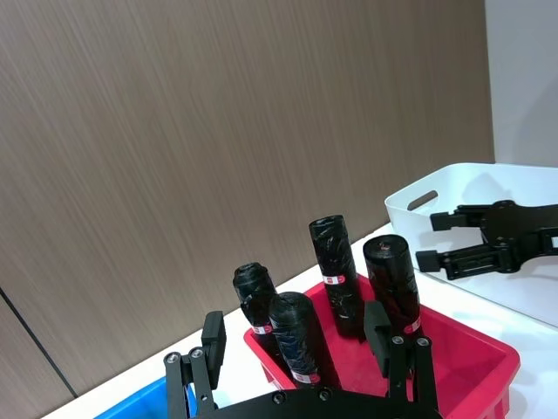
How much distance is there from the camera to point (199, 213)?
0.548m

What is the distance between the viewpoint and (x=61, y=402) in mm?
502

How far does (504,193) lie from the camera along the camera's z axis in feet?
1.844

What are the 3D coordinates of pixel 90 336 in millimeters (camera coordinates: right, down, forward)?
(-282, 196, 504)

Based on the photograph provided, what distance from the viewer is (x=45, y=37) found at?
16.64 inches

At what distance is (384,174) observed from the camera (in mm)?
708

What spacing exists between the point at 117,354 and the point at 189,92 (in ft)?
1.368

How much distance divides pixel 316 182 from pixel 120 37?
379 mm

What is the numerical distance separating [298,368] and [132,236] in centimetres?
32.6

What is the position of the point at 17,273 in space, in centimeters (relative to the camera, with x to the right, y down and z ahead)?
(-34.9, 9.2, 45.1)

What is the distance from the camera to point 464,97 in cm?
77.1

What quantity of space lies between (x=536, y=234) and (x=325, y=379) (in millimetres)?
215

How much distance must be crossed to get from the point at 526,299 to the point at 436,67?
1.681 ft

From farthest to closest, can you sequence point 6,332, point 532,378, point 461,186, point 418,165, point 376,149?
point 418,165, point 376,149, point 461,186, point 6,332, point 532,378

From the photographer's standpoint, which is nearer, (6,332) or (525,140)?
(6,332)

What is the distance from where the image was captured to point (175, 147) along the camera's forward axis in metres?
0.514

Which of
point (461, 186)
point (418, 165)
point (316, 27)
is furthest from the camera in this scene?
point (418, 165)

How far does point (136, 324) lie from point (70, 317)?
93mm

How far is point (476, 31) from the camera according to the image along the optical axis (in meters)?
0.751

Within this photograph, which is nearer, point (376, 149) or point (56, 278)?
point (56, 278)

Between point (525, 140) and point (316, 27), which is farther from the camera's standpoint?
point (525, 140)

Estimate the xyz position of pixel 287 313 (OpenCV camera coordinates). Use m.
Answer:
(0.006, 0.093, 0.291)

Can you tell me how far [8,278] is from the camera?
0.447 meters
